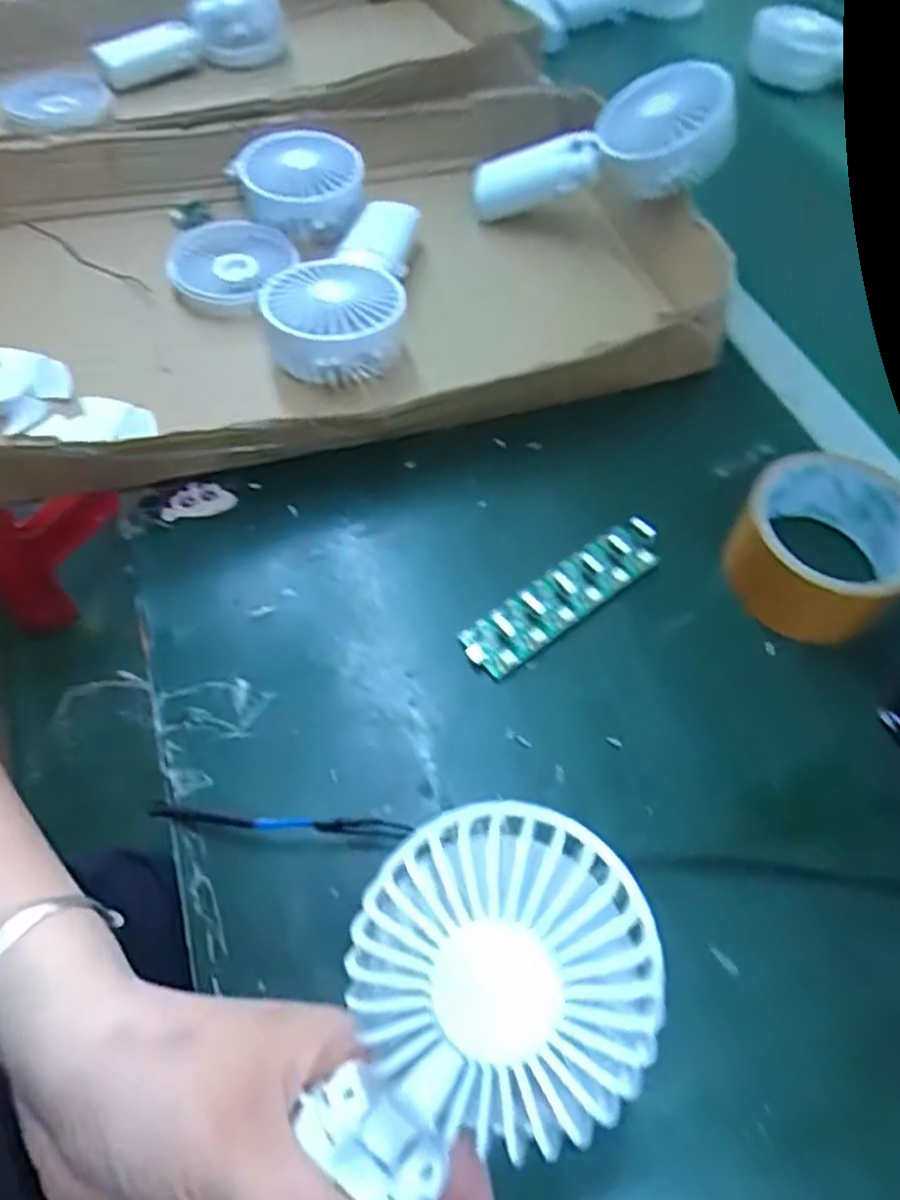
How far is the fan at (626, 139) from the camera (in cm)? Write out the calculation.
Opposite edges: (476, 217), (734, 101)
Actual size: about 20.7 cm
Apparent size = sqrt((734 - 476)^2 + (217 - 101)^2) = 283 px
Focal length: about 740 px
Depth = focal length * actual size / apparent size = 740 * 20.7 / 283 = 54.1 cm
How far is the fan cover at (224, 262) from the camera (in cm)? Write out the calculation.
Opposite edges: (165, 259), (300, 260)
Actual size: about 9.7 cm
Apparent size = sqrt((300 - 165)^2 + (260 - 259)^2) = 135 px
Depth = focal length * actual size / apparent size = 740 * 9.7 / 135 = 53.2 cm
